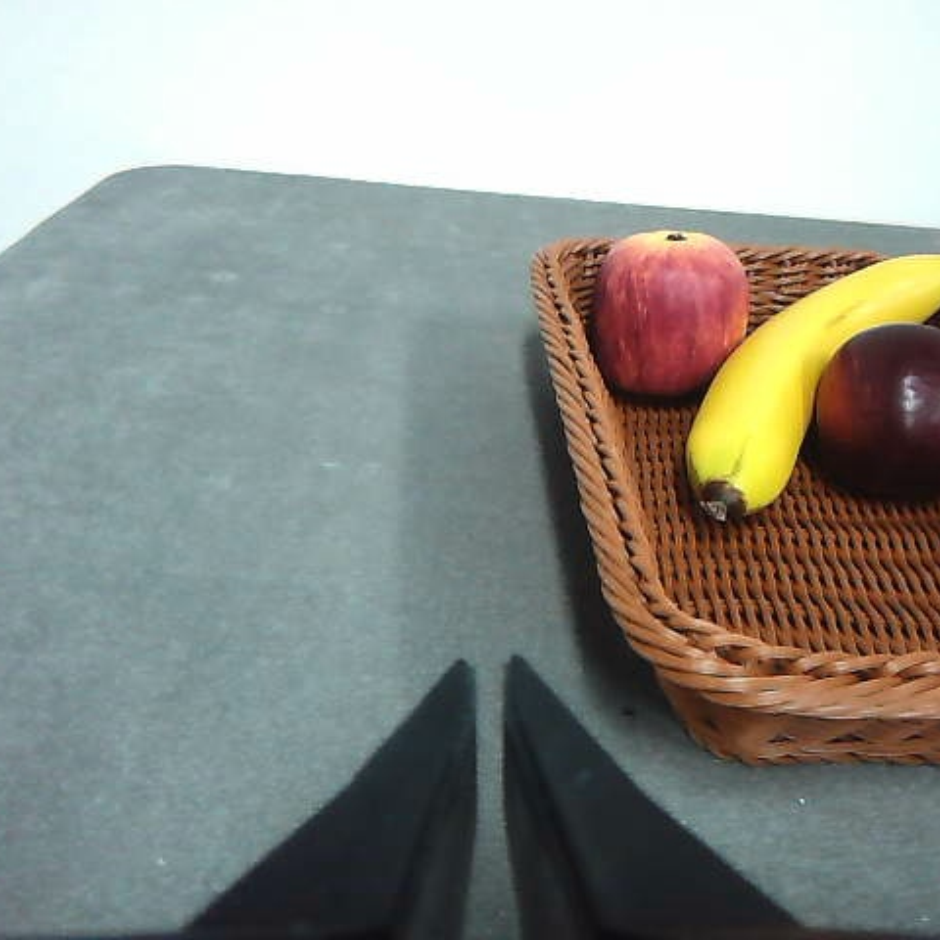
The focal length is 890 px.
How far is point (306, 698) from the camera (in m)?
0.262
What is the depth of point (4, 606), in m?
0.283
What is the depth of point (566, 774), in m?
0.089
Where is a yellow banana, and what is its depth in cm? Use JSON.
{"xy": [809, 361], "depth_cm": 36.2}
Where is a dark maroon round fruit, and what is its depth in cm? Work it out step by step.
Pixel: (907, 406)
Edge pixels: (896, 497), (915, 326)
Span in pixels = sqrt((915 - 896)^2 + (497 - 326)^2) = 172 px
Real span: about 6.5 cm
Distance = focal length * real span / span in pixels = 890 * 6.5 / 172 = 33.6 cm
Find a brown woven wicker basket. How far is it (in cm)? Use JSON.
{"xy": [868, 668], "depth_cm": 20.6}
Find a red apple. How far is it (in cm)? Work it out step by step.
Pixel: (670, 312)
Edge pixels: (670, 232), (670, 396)
Span in pixels = 396 - 232 = 164 px
Real span: about 7.2 cm
Distance = focal length * real span / span in pixels = 890 * 7.2 / 164 = 39.1 cm
